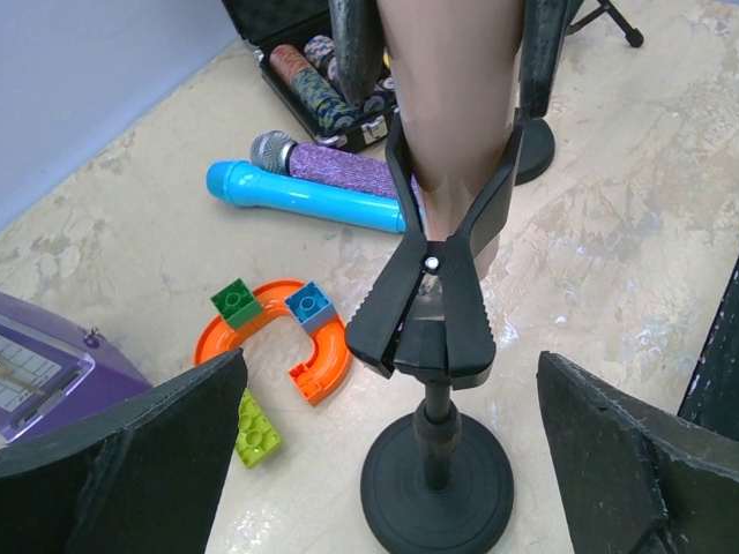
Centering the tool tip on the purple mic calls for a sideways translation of nine centimetres left.
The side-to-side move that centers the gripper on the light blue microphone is seventeen centimetres left.
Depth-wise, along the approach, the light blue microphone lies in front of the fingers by thirty-three centimetres.
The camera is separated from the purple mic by fifty-one centimetres.
